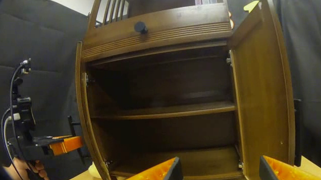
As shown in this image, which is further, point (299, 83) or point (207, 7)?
point (299, 83)

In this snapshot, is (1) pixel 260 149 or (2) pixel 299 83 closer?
(1) pixel 260 149

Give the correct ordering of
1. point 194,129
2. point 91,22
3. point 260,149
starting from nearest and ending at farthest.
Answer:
1. point 260,149
2. point 91,22
3. point 194,129

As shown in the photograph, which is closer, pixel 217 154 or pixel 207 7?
pixel 207 7

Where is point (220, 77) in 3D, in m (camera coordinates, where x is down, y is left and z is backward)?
(-0.070, -0.289, -0.753)

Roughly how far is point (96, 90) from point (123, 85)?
239 millimetres

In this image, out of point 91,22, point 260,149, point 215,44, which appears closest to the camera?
point 260,149

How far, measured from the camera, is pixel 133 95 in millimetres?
918

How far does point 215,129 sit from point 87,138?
634 mm

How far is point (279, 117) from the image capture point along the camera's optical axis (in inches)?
7.27

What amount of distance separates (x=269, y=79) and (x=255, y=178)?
337mm

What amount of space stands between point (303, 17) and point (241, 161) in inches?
40.12

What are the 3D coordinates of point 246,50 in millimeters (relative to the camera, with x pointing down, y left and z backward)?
(-98, -179, -305)

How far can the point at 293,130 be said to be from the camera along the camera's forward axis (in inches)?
6.18

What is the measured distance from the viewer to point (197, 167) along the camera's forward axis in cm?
59.8

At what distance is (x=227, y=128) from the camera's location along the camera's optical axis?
78.7cm

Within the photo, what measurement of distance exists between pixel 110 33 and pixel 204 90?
1.727 ft

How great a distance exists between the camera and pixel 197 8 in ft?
1.542

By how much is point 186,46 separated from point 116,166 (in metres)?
0.632

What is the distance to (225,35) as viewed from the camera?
0.432 meters

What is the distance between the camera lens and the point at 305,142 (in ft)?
2.102

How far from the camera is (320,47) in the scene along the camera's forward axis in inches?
20.28

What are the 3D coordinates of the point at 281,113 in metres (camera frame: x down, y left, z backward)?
(0.039, -0.165, -0.179)
